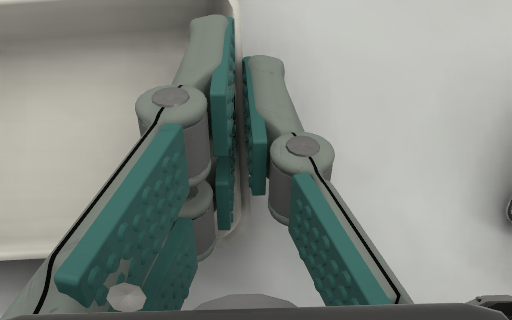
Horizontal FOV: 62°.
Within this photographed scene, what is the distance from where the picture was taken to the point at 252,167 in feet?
0.349

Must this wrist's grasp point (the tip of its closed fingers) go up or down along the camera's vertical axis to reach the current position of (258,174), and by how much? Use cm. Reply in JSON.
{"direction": "down", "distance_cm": 2.0}

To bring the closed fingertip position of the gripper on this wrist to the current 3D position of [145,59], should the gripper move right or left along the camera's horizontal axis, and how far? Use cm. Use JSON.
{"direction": "left", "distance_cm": 3.9}

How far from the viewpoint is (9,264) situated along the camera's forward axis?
0.167 meters

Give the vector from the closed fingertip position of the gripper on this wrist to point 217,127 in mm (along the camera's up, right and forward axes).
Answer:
(-9, -4, -33)

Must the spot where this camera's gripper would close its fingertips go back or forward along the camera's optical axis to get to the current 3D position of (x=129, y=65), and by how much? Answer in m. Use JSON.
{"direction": "forward", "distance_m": 0.040}

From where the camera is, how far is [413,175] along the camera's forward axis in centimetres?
17.8

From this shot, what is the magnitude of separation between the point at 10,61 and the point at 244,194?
0.116 meters

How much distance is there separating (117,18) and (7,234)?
91mm

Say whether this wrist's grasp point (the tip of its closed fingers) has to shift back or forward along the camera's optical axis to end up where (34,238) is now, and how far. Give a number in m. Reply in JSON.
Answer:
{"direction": "forward", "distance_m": 0.026}

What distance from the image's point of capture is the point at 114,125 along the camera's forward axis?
0.168 m

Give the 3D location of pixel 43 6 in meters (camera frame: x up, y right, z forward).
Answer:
(0.054, -0.075, 0.151)

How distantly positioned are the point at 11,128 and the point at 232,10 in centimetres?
10.0

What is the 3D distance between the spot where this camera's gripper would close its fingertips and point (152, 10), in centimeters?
5.5

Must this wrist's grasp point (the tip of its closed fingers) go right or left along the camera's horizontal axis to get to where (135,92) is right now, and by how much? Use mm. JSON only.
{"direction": "left", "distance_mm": 43}

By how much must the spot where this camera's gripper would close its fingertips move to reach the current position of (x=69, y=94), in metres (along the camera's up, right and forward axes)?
(0.009, -0.069, 0.039)

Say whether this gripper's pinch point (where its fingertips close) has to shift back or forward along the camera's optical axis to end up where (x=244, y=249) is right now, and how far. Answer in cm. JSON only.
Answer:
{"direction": "forward", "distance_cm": 3.9}

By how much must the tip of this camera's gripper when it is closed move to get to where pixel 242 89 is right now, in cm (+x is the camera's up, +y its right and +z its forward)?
(0.6, 0.1, 0.8)

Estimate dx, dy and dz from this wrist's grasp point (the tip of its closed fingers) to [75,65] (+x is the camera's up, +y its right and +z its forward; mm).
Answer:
(21, -68, 41)

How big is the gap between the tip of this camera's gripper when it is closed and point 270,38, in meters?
0.065
